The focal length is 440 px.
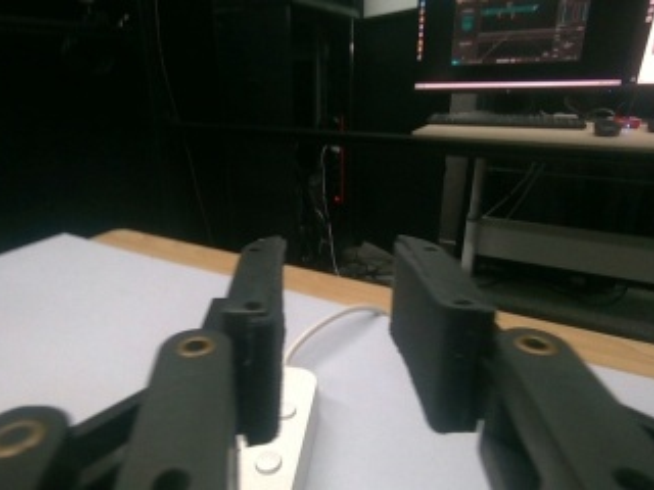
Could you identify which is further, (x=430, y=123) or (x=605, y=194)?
(x=605, y=194)

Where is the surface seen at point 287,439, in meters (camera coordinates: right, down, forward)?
(-0.024, 0.117, 0.263)

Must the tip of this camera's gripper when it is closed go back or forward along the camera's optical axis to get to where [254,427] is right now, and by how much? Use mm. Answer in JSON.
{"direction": "back", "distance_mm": 36}

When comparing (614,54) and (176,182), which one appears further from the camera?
(176,182)

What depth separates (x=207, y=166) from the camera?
5.298 ft

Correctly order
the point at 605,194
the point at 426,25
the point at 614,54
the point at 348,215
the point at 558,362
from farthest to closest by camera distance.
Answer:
the point at 348,215 → the point at 605,194 → the point at 426,25 → the point at 614,54 → the point at 558,362

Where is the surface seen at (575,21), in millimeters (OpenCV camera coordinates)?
(700, -634, 1312)

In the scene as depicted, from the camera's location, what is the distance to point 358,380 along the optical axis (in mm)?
365

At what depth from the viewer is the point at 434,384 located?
0.262 ft

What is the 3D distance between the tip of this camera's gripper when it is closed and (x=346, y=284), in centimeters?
44.9

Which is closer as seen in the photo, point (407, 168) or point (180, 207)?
point (180, 207)

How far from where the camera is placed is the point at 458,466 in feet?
0.951

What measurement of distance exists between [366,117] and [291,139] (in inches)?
34.31

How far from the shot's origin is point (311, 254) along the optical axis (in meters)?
2.041

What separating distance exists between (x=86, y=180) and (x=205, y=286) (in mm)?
1021

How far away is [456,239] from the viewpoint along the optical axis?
198.0cm

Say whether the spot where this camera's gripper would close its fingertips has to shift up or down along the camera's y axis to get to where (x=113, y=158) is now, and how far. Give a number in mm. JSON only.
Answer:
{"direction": "up", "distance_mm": 287}

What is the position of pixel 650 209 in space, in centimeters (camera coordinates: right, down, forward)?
(118.2, -13.1, 171.7)

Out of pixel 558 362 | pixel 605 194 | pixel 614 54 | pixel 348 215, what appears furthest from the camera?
pixel 348 215

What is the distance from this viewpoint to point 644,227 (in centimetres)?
174.0

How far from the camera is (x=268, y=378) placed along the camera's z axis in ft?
0.243

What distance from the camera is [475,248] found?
173.0cm

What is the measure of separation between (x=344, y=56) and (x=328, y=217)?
71.7 cm

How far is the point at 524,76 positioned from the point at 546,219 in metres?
0.681

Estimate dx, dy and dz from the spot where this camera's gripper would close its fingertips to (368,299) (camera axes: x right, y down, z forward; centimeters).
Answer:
(4.8, 5.5, 41.3)

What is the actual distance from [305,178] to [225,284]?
140.6cm

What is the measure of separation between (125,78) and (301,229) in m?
0.878
